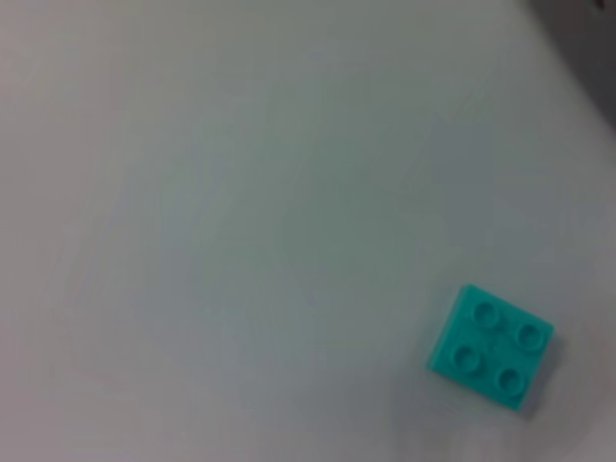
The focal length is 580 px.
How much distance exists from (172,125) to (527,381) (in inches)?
6.06

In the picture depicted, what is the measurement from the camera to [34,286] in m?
0.205

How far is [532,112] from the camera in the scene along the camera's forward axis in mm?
221

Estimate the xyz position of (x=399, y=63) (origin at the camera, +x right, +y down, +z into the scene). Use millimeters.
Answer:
(33, -65, 223)

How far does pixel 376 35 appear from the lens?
8.86 inches

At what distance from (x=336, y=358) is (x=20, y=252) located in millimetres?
117

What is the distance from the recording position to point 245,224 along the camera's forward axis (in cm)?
21.0

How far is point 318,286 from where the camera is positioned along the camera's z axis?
207 millimetres

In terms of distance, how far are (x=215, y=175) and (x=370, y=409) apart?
100mm

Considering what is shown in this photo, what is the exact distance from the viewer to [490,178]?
0.216m

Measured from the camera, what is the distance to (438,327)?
8.12 inches

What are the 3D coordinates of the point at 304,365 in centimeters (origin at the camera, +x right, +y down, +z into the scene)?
(-0.3, 4.6, 20.3)

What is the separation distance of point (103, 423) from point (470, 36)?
0.194m

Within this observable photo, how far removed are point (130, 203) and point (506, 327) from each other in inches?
5.46

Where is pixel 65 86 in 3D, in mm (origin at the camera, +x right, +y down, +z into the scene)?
(-92, -55, 218)

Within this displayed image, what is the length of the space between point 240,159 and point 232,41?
0.153 ft

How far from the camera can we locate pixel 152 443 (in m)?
0.197

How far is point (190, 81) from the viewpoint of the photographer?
220mm
